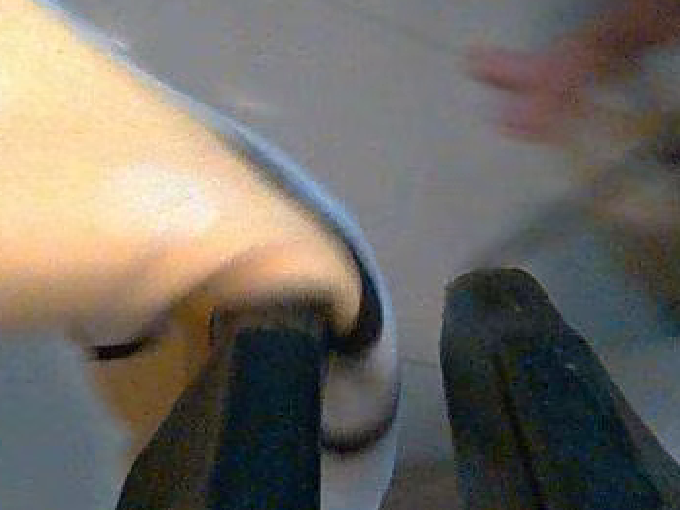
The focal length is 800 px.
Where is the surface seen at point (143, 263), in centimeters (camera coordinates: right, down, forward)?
(-2.2, 0.1, 8.9)

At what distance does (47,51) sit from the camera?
100 millimetres

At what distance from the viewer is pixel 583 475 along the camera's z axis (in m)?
0.07

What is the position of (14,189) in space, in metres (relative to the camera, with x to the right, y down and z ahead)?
(-0.036, -0.007, 0.088)

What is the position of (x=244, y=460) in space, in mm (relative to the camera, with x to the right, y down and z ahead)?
(-8, 17, 67)

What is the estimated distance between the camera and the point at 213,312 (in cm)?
8.6

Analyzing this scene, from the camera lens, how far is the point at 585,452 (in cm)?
6.7

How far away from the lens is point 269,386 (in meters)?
0.07

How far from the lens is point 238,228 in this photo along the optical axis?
0.09 metres

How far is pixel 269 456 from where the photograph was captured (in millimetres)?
67

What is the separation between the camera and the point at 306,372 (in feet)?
0.25

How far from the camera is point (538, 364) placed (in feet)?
0.25
